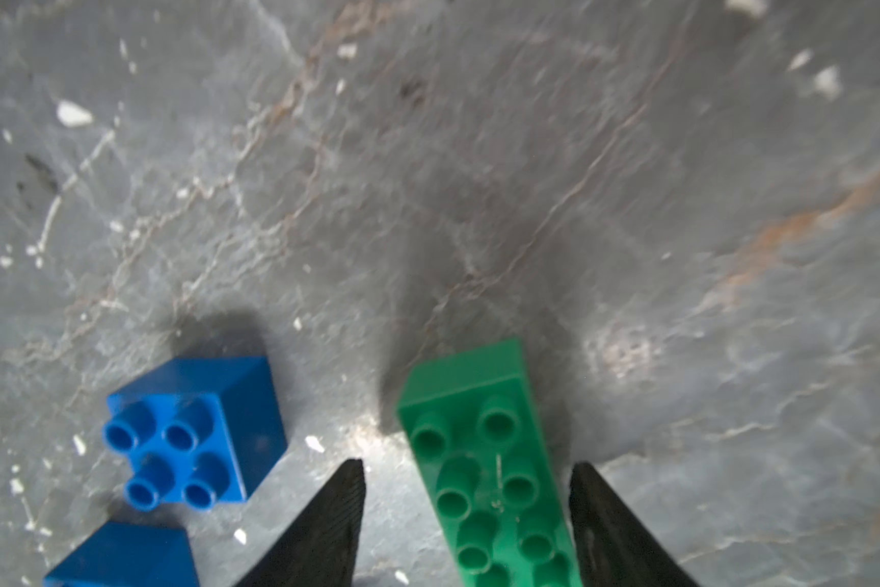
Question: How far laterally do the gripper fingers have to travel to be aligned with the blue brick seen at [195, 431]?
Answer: Left: 2.6 in.

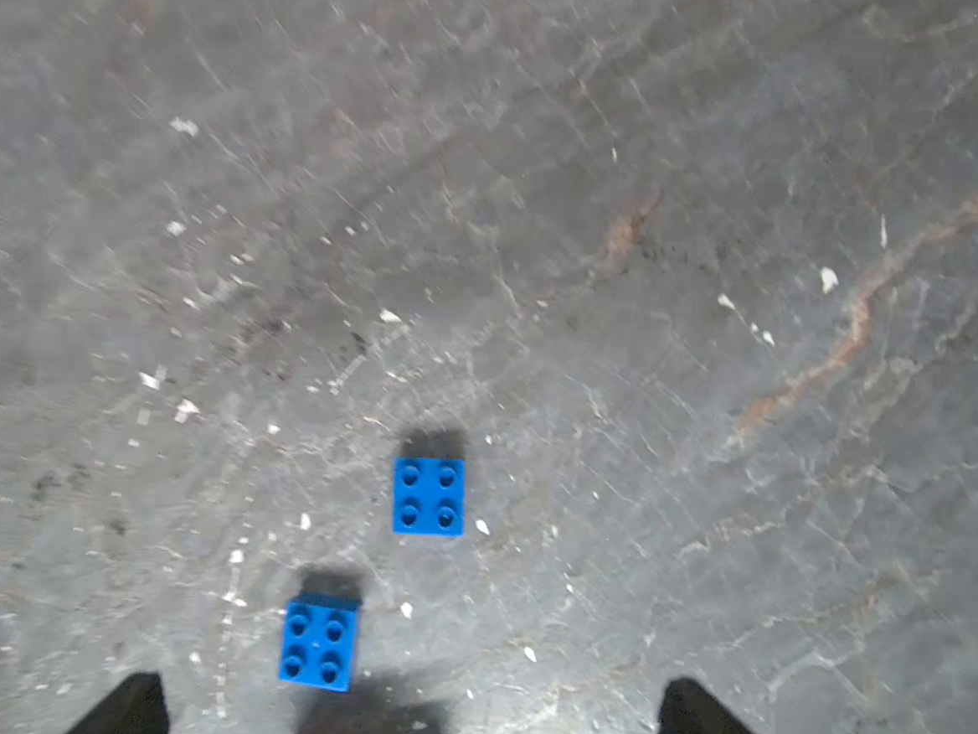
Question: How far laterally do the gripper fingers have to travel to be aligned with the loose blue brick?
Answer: Left: 1.7 in.

